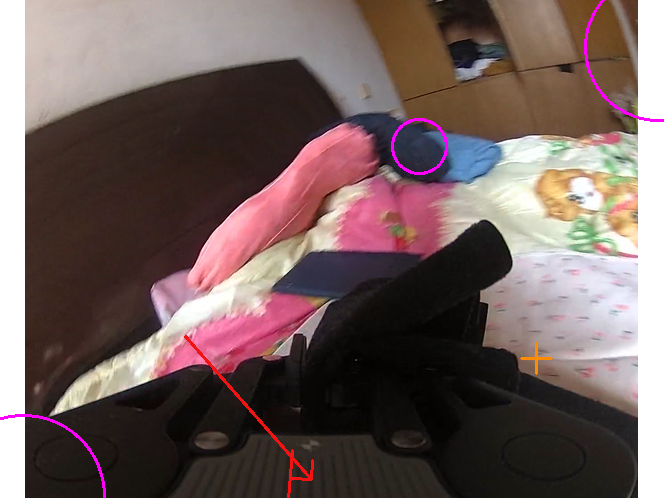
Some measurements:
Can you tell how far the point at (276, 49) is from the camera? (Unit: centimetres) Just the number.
122.1
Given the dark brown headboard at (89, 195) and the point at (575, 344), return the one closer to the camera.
point at (575, 344)
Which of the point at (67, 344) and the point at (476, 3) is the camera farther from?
point at (476, 3)
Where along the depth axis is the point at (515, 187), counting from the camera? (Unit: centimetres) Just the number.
60.9
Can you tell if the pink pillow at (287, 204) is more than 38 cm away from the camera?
Yep.
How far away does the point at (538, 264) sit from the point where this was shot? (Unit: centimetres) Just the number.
37.2
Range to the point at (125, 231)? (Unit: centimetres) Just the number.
63.3
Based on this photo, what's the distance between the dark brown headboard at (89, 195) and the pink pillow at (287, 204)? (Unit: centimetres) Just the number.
44.5
